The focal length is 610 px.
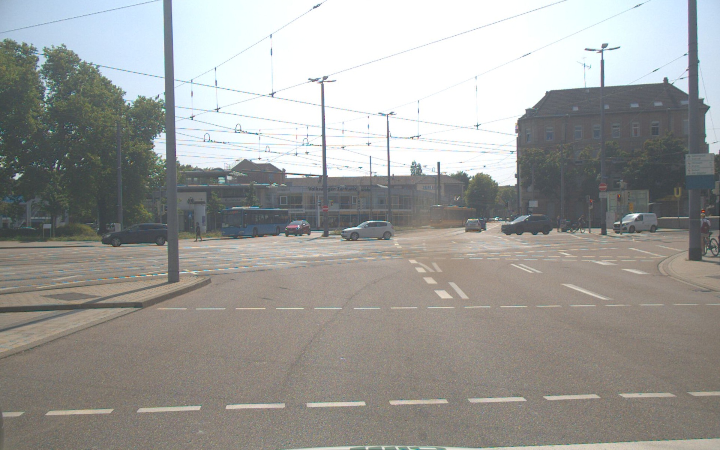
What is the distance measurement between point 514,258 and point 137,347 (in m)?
18.1

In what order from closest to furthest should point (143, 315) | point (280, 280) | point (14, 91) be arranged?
point (143, 315), point (280, 280), point (14, 91)

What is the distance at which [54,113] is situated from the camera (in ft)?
207

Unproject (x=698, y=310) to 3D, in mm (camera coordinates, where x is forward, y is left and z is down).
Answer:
(10771, -5919, 1514)

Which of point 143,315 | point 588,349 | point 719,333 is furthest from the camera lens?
point 143,315

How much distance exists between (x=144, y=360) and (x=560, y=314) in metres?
6.87

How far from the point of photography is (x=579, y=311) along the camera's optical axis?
10.7 meters

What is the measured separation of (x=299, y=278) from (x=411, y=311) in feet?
20.7

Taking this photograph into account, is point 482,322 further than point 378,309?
No

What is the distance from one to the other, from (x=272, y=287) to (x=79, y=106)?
2285 inches

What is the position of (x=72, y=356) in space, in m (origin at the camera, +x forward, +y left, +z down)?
(6.96, 3.37, 1.48)

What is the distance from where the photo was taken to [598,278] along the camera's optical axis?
16.8m

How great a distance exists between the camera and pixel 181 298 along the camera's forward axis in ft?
39.6

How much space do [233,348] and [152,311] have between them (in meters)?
3.67

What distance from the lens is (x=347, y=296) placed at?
42.1 ft

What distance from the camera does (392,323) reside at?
30.6ft

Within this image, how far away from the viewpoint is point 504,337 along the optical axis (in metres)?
8.14

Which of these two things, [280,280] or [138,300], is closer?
[138,300]

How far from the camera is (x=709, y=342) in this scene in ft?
26.3

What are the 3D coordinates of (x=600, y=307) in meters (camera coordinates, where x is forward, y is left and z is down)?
(11.12, -4.31, 1.51)

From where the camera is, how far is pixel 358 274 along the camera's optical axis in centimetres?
1723

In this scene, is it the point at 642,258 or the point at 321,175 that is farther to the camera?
the point at 321,175

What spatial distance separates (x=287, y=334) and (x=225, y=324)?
1.26 metres
